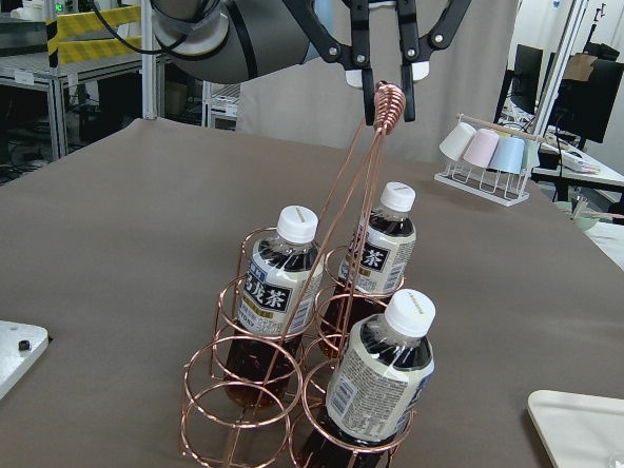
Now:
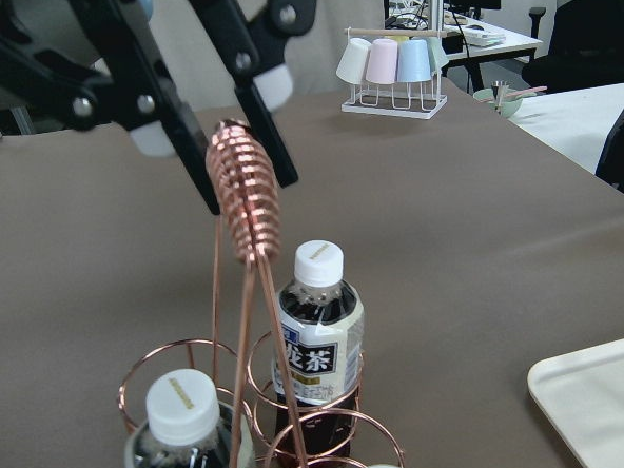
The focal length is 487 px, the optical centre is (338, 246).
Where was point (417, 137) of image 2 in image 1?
[493, 216]
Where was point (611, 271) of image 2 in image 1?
out of view
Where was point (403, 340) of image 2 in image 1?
[435, 345]
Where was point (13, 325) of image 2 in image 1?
[142, 240]
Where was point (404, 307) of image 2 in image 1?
[443, 324]
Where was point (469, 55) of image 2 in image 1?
[562, 174]
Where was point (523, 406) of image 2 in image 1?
[519, 416]
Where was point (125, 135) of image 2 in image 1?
[252, 144]
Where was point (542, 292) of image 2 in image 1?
[562, 351]
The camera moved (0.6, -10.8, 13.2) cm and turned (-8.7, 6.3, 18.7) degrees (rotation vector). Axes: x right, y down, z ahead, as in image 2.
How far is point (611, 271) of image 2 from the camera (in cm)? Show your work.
In image 1: out of view, so can't triangulate
Depth ≈ 60.7 cm
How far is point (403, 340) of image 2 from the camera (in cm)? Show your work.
In image 1: (435, 345)
Lens distortion: small
Without the rotation = (435, 345) rotated by (8.7, -6.3, -18.7) degrees = (394, 243)
Disparity in y = 243 - 340 = -97 px
Pixels from centre = 243 - 246 = -3 px
Depth = (focal length * move down - pixels from centre * move ahead) / disparity = (487 * (-10.8) - (-3) * 13.2) / (-97) = (-5259.6 - (-39.6)) / (-97) = -5220 / (-97) = 53.8 cm
